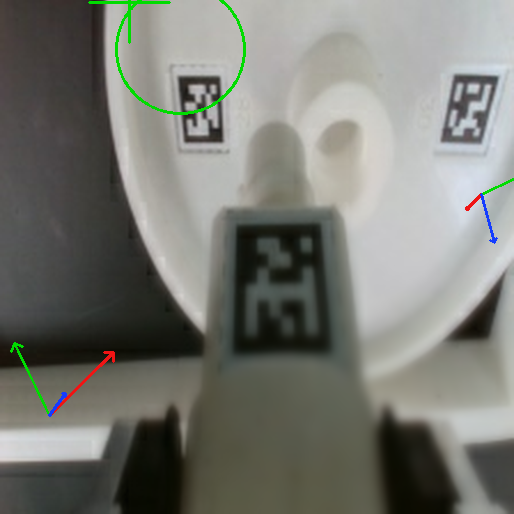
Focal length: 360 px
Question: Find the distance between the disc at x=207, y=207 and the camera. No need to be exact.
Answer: 20 centimeters

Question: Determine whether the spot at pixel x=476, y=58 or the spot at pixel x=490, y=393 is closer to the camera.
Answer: The spot at pixel x=476, y=58

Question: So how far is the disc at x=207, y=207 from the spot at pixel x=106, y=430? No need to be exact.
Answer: 11 centimeters

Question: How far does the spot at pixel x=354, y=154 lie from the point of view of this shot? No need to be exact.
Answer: 17 centimeters

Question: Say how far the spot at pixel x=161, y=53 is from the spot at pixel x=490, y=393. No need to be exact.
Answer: 21 centimeters

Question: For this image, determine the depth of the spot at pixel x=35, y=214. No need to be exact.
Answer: 21 centimeters

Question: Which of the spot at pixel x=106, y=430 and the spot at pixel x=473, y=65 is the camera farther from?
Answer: The spot at pixel x=106, y=430

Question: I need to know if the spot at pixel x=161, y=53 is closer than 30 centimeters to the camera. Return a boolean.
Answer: True

